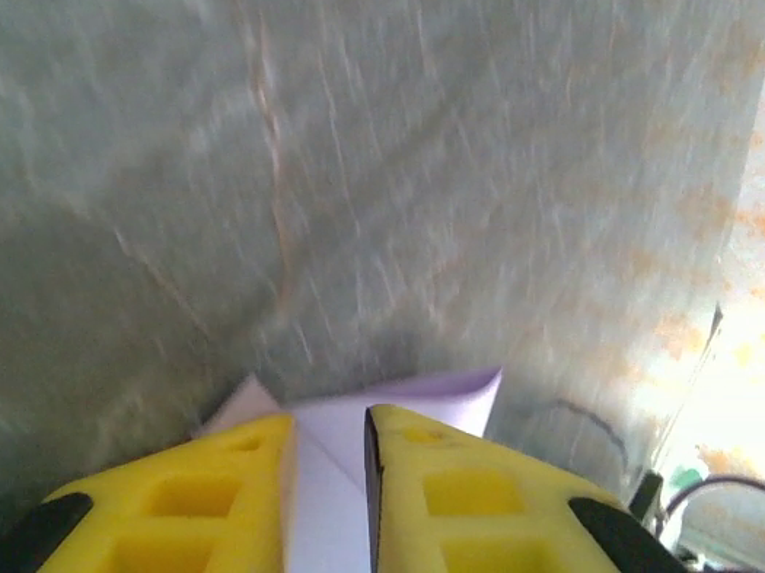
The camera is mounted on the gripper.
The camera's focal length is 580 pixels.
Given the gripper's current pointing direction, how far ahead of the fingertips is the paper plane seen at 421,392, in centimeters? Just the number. 2.6
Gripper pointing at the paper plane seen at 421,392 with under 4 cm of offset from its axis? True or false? True
